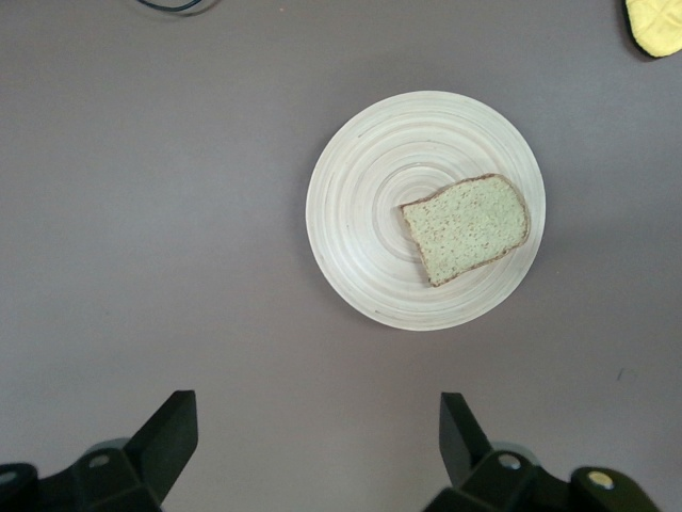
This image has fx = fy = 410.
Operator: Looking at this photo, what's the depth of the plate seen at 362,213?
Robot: approximately 55.3 cm
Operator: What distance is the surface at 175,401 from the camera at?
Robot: approximately 14.0 cm
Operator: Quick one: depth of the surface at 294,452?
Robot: approximately 62.8 cm
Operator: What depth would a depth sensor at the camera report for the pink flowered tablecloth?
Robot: pink flowered tablecloth not found
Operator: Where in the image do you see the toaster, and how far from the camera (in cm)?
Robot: toaster not visible
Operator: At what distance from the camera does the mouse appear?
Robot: not in frame
